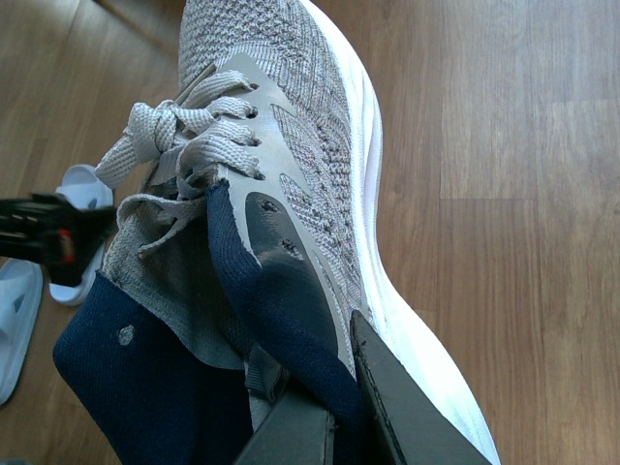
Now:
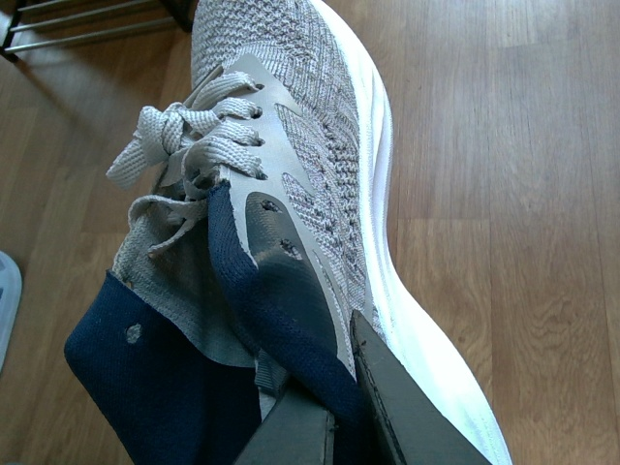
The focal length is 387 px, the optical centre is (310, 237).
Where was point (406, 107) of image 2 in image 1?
[390, 109]
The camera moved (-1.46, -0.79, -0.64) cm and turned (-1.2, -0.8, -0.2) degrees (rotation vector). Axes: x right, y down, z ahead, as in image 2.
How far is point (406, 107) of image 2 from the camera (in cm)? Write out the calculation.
Match in image 1: (390, 109)
Lens distortion: small
With the camera's turn undone = (390, 109) rotated by (1.2, 0.8, 0.2) degrees = (397, 100)
Parallax in x = 397 - 406 = -9 px, too small to triangulate
Estimated depth ≈ 57.3 cm
